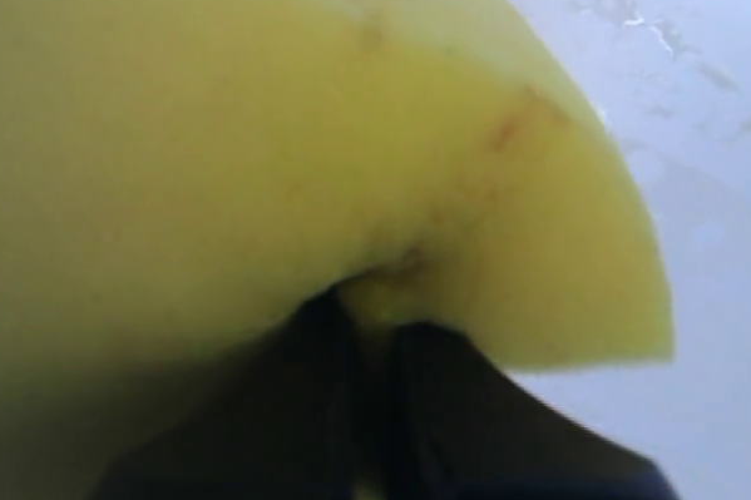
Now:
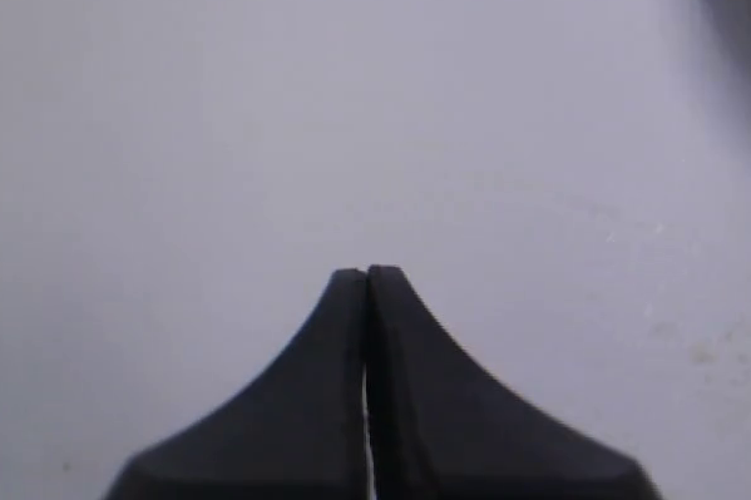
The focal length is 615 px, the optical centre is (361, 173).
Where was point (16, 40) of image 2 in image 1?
out of view
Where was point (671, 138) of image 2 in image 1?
out of view
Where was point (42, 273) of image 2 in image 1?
out of view
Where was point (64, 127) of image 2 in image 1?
out of view
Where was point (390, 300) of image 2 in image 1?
on the gripper
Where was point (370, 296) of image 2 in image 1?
on the gripper
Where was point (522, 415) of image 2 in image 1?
on the gripper
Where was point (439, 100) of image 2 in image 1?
out of view
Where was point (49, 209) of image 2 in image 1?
out of view
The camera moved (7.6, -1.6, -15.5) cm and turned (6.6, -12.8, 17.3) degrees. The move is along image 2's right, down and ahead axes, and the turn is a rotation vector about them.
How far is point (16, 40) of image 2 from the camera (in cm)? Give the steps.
In image 1: out of view, so can't triangulate
Estimated depth ≈ 26.5 cm
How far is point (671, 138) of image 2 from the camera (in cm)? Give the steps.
In image 1: out of view, so can't triangulate
Estimated depth ≈ 26.7 cm
